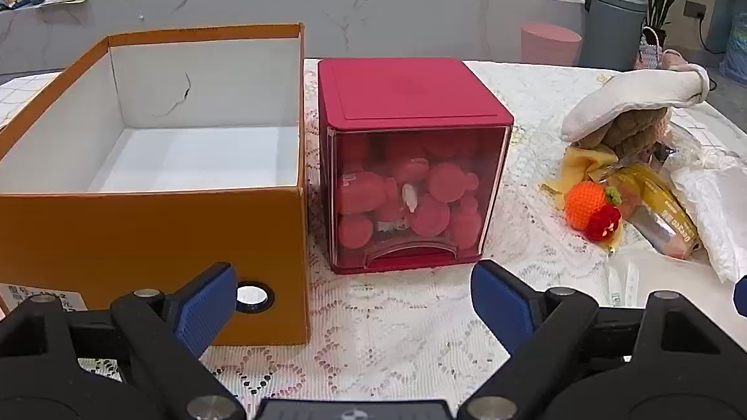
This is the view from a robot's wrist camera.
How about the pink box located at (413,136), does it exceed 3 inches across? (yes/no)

yes

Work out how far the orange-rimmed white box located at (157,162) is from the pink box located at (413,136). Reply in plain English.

Straight-line distance, the orange-rimmed white box located at (157,162) to the pink box located at (413,136): 10.8 inches.

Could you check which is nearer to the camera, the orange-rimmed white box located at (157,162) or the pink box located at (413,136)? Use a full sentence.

Of the orange-rimmed white box located at (157,162) and the pink box located at (413,136), nearest the camera position is the pink box.

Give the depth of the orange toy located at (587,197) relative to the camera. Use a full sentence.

The camera sees the orange toy located at (587,197) at a depth of 14.2 inches.

